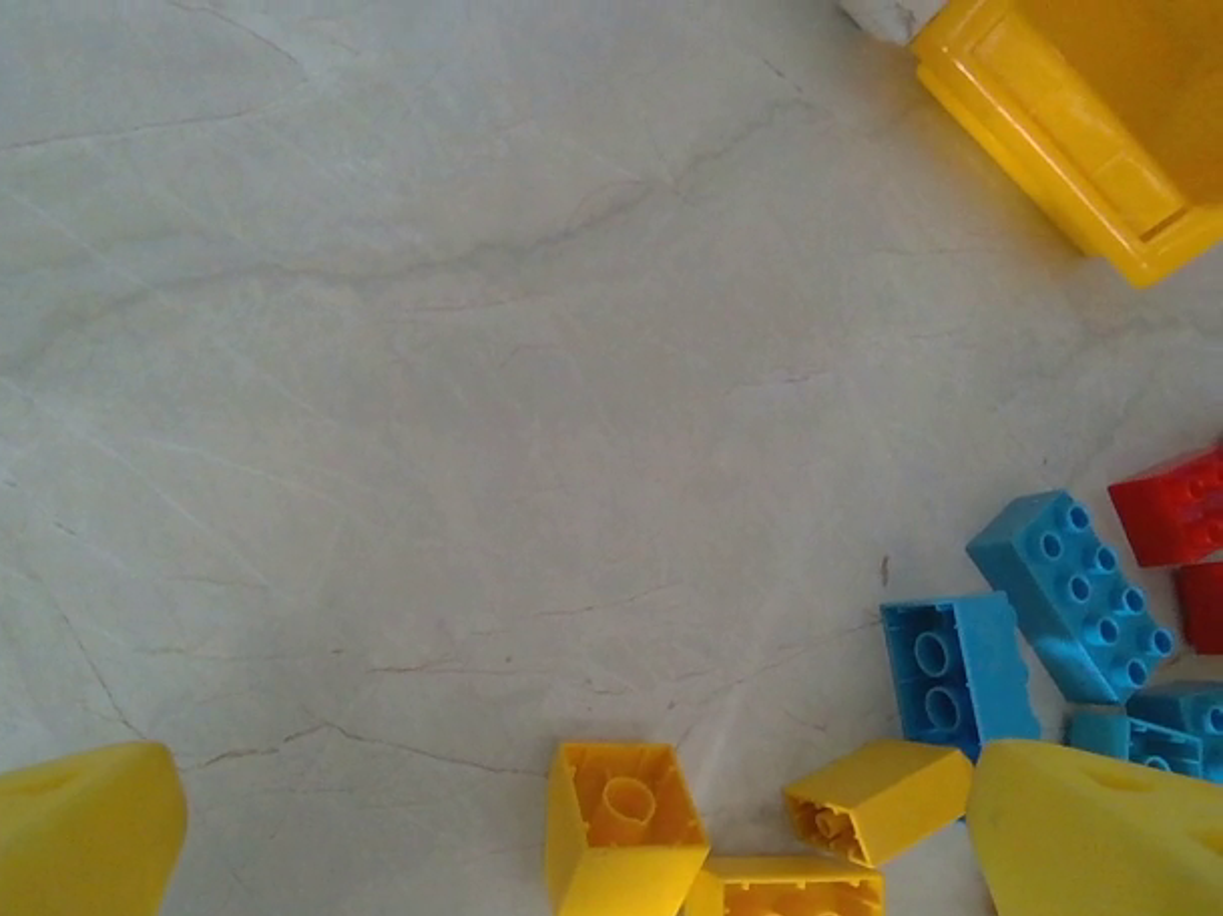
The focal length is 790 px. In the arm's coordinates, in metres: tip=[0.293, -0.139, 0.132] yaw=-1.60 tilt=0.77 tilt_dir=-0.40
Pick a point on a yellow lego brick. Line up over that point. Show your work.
Yellow lego brick: pixel (627, 844)
Going straight down, the gripper lands at: (422, 731)
Error right in the image: about 0.046 m
Error up in the image: about -0.026 m
Image right, in the arm's axes = (cos(yaw), sin(yaw)) = (cos(-1.60), sin(-1.60)) = (-0.029, -1.000)
Image up, in the arm's axes = (-sin(yaw), cos(yaw)) = (1.000, -0.029)
Move = error right * image right + error up * image up = 0.046 * (-0.029, -1.000) + (-0.026) * (1.000, -0.029) = (-0.027, -0.045) m
Target = tip + move = (0.293, -0.139) + (-0.027, -0.045) = (0.266, -0.184) m
Length of the move = sqrt((-0.027)^2 + (-0.045)^2) = 0.052 m
Already lined up (within 0.02 m)? 0.052 >= 0.02, so no
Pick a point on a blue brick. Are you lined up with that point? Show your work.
Blue brick: pixel (1087, 623)
Going straight down, the gripper lands at: (422, 731)
Error right in the image: about 0.200 m
Error up in the image: about 0.027 m
Image right, in the arm's axes = (cos(yaw), sin(yaw)) = (cos(-1.60), sin(-1.60)) = (-0.029, -1.000)
Image up, in the arm's axes = (-sin(yaw), cos(yaw)) = (1.000, -0.029)
Move = error right * image right + error up * image up = 0.200 * (-0.029, -1.000) + 0.027 * (1.000, -0.029) = (0.021, -0.201) m
Target = tip + move = (0.293, -0.139) + (0.021, -0.201) = (0.314, -0.340) m
Length of the move = sqrt(0.021^2 + (-0.201)^2) = 0.202 m
Lined up (within 0.02 m)? 0.202 >= 0.02, so no
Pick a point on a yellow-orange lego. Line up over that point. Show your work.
Yellow-orange lego: pixel (756, 908)
Going straight down, the gripper lands at: (422, 731)
Error right in the image: about 0.080 m
Error up in the image: about -0.044 m
Image right, in the arm's axes = (cos(yaw), sin(yaw)) = (cos(-1.60), sin(-1.60)) = (-0.029, -1.000)
Image up, in the arm's axes = (-sin(yaw), cos(yaw)) = (1.000, -0.029)
Move = error right * image right + error up * image up = 0.080 * (-0.029, -1.000) + (-0.044) * (1.000, -0.029) = (-0.046, -0.079) m
Target = tip + move = (0.293, -0.139) + (-0.046, -0.079) = (0.247, -0.218) m
Length of the move = sqrt((-0.046)^2 + (-0.079)^2) = 0.091 m
Already lined up (within 0.02 m)? 0.091 >= 0.02, so no
